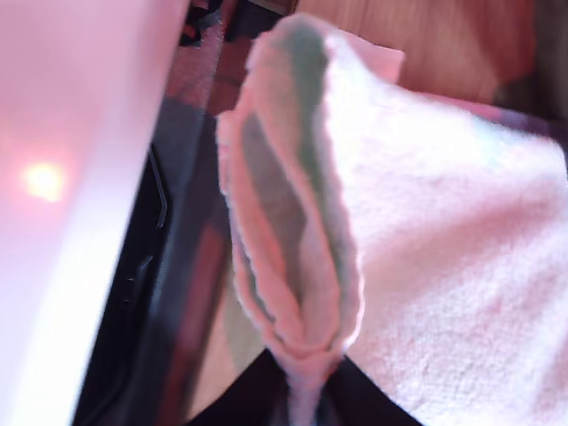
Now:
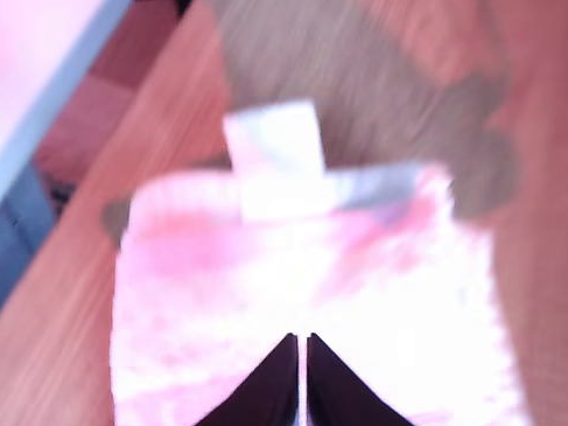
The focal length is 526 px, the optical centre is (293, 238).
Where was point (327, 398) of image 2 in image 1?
on the gripper
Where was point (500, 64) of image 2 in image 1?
out of view
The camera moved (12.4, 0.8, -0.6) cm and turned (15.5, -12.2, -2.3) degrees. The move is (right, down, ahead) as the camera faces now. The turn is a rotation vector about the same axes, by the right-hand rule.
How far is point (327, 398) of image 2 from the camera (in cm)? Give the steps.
In image 1: it moves with the camera, so can't triangulate
Estimated depth ≈ 9.6 cm
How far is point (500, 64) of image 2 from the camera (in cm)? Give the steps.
In image 1: out of view, so can't triangulate
Estimated depth ≈ 26.1 cm
